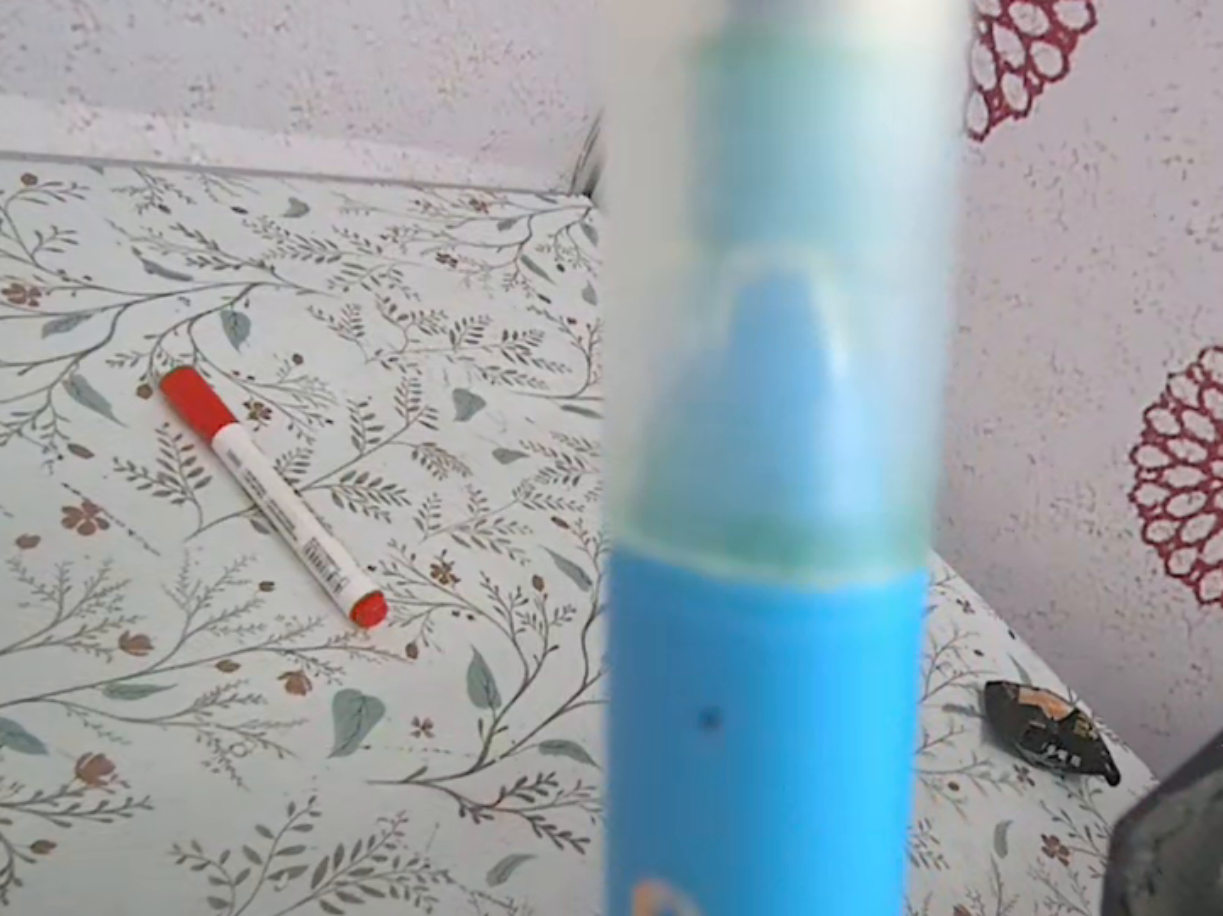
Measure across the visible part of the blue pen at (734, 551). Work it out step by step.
Physical size ~ 1.4 cm
Edge pixels: (611, 550), (929, 554)
Size in the image = sqrt((929 - 611)**2 + (554 - 550)**2) = 318 px
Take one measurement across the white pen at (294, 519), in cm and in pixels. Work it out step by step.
Physical size ~ 14.6 cm
Edge pixels: (170, 370), (381, 623)
Size in the image = sqrt((381 - 170)**2 + (623 - 370)**2) = 329 px
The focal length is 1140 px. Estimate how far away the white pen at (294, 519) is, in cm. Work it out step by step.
Distance from the camera = focal length * physical size / size in the image = 1140 * 14.6 / 329 = 50.6 cm
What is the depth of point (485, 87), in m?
0.808
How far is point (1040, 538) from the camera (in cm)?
78.6
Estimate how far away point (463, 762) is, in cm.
44.5
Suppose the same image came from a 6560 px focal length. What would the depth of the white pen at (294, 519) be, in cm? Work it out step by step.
Distance from the camera = focal length * physical size / size in the image = 6560 * 14.6 / 329 = 291.1 cm
